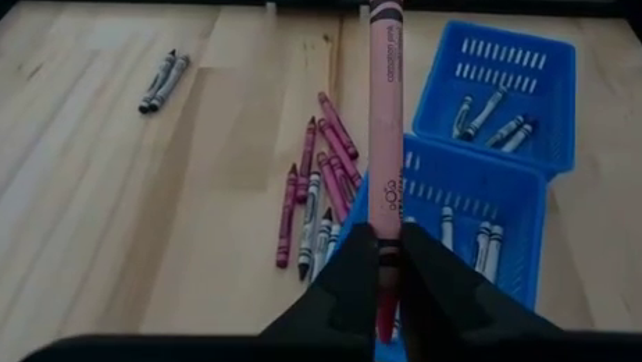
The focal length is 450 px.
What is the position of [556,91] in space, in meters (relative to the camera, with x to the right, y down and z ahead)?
(0.200, -0.076, 0.368)

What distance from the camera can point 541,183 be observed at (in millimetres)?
287

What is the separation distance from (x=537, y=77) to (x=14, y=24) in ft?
1.851

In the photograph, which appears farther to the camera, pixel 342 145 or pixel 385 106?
pixel 342 145

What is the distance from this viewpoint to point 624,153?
1.219 feet

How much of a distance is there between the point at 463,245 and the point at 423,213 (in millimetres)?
38

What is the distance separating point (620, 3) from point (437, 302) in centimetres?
57.4

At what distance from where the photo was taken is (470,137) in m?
0.384

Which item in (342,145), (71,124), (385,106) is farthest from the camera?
(71,124)

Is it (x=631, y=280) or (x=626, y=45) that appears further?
(x=626, y=45)

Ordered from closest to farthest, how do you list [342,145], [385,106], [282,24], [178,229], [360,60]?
[385,106], [178,229], [342,145], [360,60], [282,24]

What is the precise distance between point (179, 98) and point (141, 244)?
0.159 metres

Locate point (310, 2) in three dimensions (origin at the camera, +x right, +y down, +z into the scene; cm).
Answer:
(-1.1, -20.1, 50.1)

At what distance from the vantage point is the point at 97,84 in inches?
17.75

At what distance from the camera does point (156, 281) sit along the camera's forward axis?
318 millimetres

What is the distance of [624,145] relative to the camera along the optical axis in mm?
377

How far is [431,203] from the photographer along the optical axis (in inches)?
13.44

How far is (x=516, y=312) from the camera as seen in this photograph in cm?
6.4

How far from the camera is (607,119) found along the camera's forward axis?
1.306ft

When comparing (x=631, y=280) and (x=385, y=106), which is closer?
(x=385, y=106)

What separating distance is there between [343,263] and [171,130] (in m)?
0.358

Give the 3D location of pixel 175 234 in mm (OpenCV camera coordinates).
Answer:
(-107, 39, 340)

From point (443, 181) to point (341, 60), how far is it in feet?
0.636
